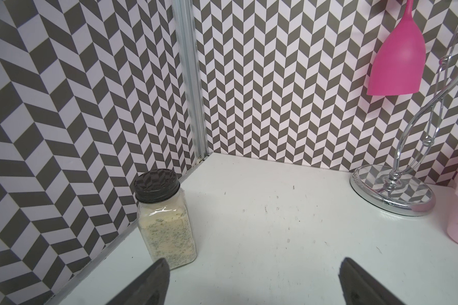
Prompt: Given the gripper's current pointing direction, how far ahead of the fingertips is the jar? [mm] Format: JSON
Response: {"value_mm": 78}

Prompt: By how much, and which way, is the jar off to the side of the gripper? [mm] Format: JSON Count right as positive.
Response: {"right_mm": -83}

